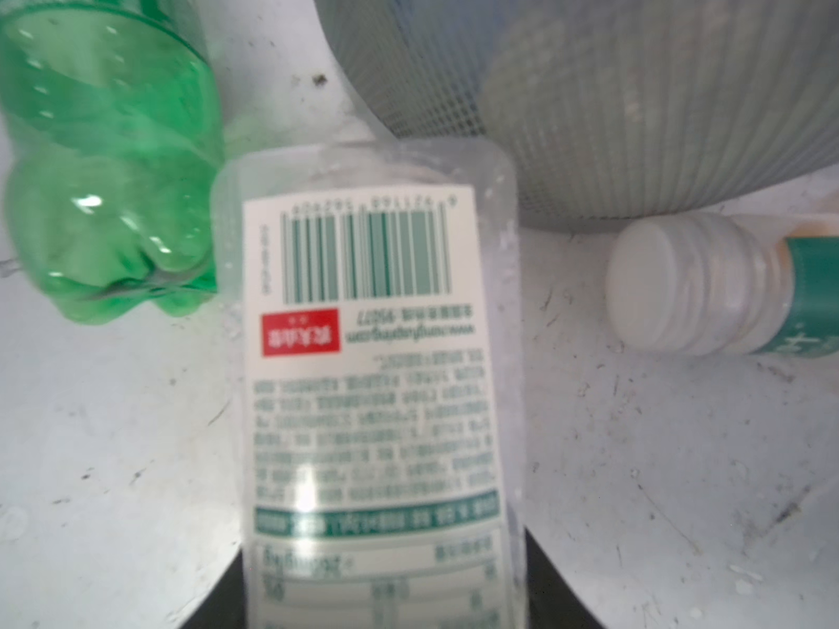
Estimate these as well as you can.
(1) Suppose a bug flipped the camera feed horizontally. Would the red-and-white label seen at 296,333 then show up to the left or right of the white cap seen at 684,278? Format: JSON
Solution: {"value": "right"}
(2) With two side-by-side cameras at this spot, which would have the smaller pixel offset between views: the white cap seen at 684,278 or the red-and-white label seen at 296,333? Format: JSON
Solution: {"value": "the white cap"}
(3) If the photo is flipped horizontally, on which side of the green bottle seen at 100,71 would the white cap seen at 684,278 appear: right or left? Format: JSON
Solution: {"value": "left"}
(4) If a cursor that belongs on the red-and-white label seen at 296,333 sat on the green bottle seen at 100,71 instead, which way would it be off, left or right? Format: JSON
Solution: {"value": "left"}
(5) Which would a tape measure from the camera show a smaller reading for, the red-and-white label seen at 296,333 or the white cap seen at 684,278? Format: JSON
Solution: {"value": "the red-and-white label"}
